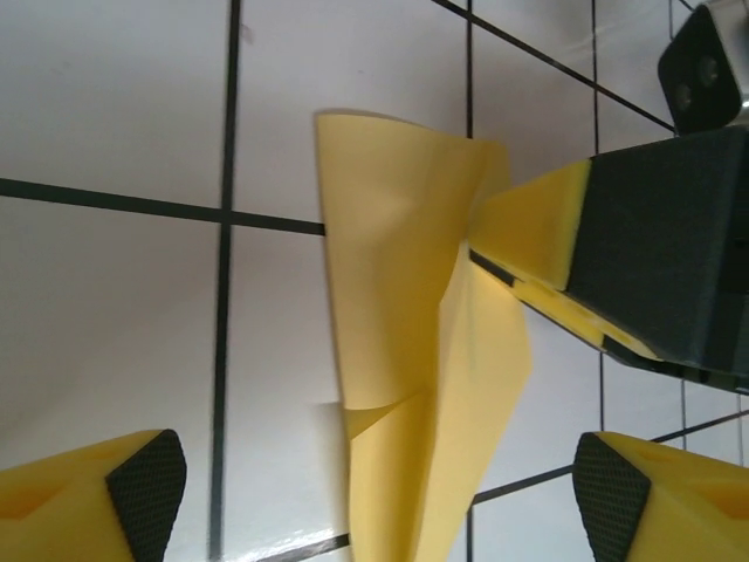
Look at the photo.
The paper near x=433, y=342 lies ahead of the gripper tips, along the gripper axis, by 7.9 centimetres.
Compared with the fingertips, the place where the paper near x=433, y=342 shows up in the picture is higher.
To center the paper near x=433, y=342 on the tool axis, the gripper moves 2.1 centimetres right and 2.6 centimetres down.
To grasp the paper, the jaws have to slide right.
